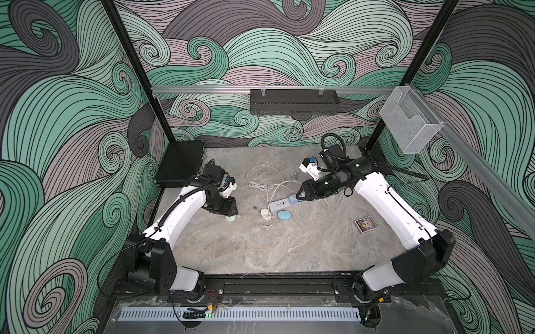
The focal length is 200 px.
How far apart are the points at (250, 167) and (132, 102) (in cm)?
62.7
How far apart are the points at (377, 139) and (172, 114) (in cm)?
117.4
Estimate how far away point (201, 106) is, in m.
1.064
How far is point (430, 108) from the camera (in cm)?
79.2
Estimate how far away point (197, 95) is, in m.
1.014
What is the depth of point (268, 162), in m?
1.167
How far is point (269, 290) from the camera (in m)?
0.764
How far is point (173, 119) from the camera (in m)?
1.119
